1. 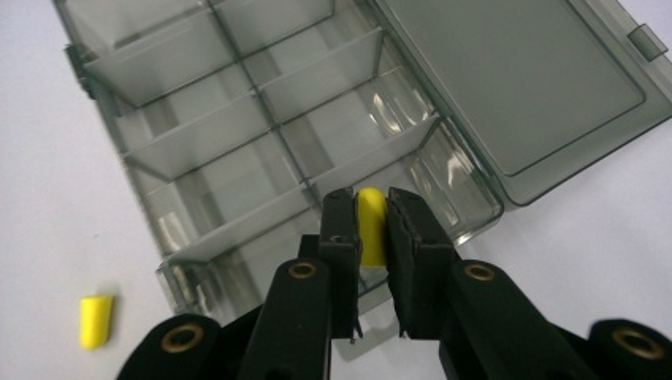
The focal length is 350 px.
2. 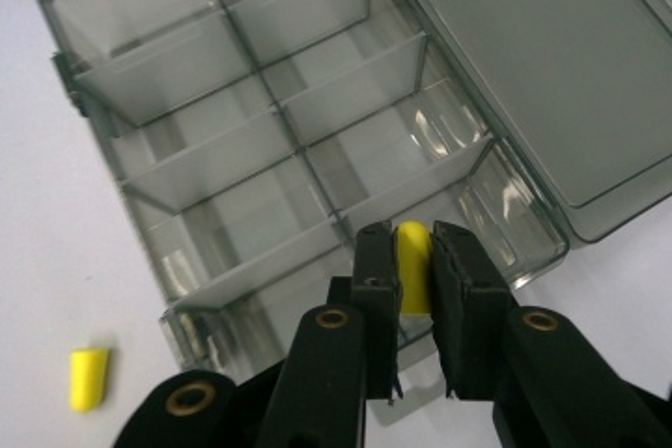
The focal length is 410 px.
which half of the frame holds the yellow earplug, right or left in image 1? left
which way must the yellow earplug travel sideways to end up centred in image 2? right
